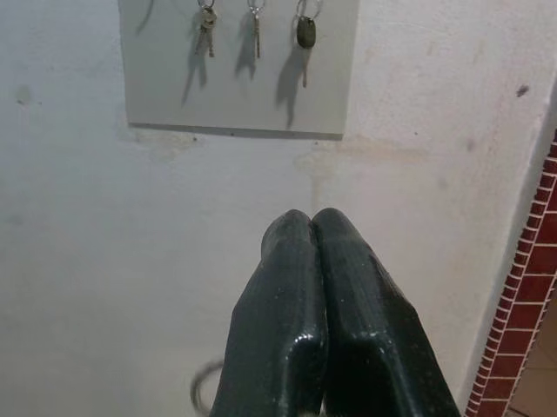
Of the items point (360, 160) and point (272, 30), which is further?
point (360, 160)

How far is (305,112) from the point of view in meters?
0.46

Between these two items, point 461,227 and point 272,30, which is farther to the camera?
point 461,227

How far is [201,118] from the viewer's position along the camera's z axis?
1.552 ft

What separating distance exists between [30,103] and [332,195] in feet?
1.45

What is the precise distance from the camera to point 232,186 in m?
0.51

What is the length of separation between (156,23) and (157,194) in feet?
0.75

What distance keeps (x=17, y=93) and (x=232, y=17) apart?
31.5 cm

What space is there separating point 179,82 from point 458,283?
0.52 m

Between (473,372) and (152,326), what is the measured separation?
1.870ft

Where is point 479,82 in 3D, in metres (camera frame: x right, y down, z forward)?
(0.261, -0.160, 0.450)

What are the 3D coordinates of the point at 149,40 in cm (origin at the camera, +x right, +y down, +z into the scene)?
(-16.3, -21.0, 43.8)

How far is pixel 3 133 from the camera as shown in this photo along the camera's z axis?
19.58 inches

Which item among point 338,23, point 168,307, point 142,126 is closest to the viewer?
point 338,23

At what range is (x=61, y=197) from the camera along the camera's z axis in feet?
1.75

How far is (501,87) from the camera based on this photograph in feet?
1.48

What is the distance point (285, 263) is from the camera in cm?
6.8

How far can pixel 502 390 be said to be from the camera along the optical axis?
60.0cm

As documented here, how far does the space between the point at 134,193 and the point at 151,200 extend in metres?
0.03

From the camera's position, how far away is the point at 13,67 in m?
0.46

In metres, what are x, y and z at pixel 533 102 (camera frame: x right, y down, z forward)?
(0.336, -0.136, 0.456)

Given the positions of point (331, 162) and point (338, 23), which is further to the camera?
point (331, 162)

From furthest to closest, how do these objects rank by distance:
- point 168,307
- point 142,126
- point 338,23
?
point 168,307 > point 142,126 > point 338,23
